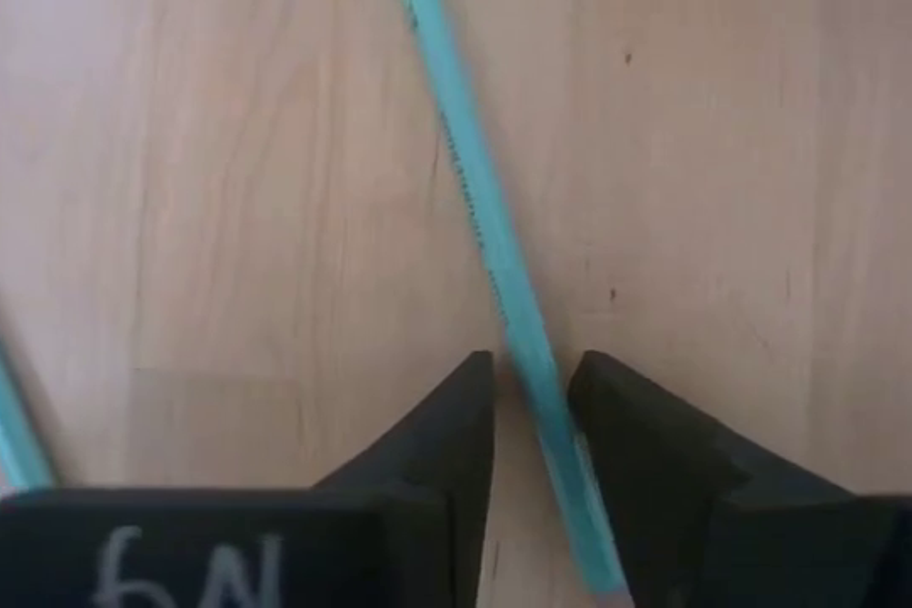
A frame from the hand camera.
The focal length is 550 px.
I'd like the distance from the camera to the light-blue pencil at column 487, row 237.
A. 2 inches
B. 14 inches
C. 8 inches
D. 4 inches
D
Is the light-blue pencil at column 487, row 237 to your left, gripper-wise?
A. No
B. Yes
B
